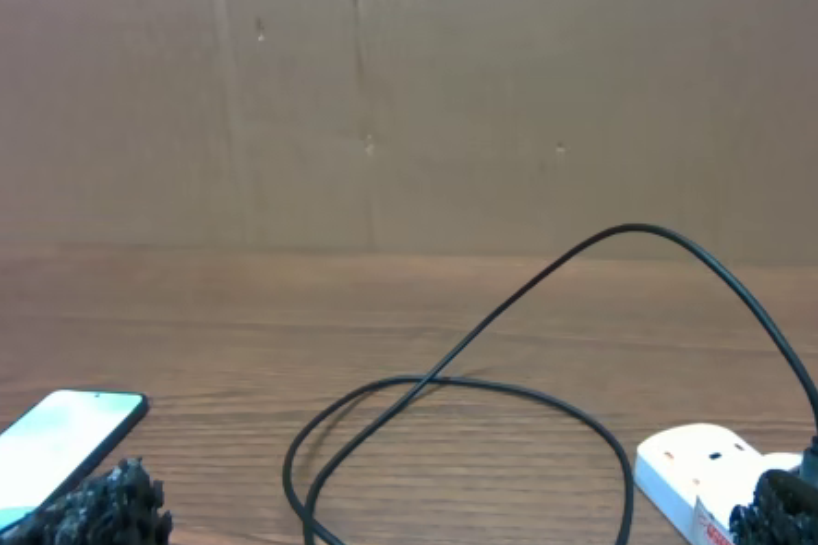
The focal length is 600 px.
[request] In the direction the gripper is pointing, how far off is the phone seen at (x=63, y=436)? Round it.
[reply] approximately 23 centimeters
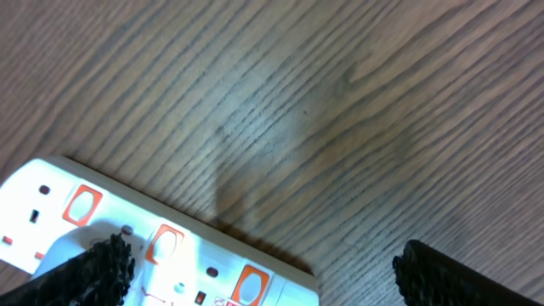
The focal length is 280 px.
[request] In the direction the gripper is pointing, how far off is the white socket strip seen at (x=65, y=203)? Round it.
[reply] approximately 6 centimeters
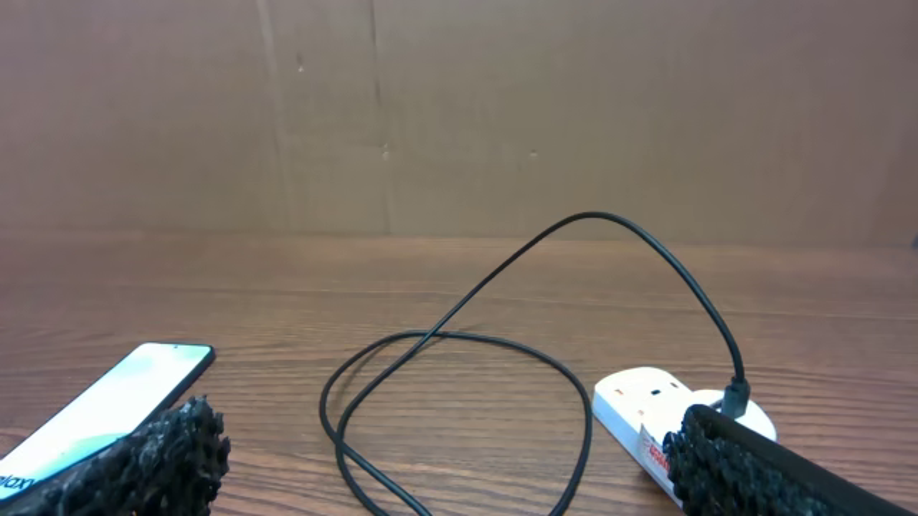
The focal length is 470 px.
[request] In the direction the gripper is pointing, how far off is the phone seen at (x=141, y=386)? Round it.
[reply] approximately 22 centimeters
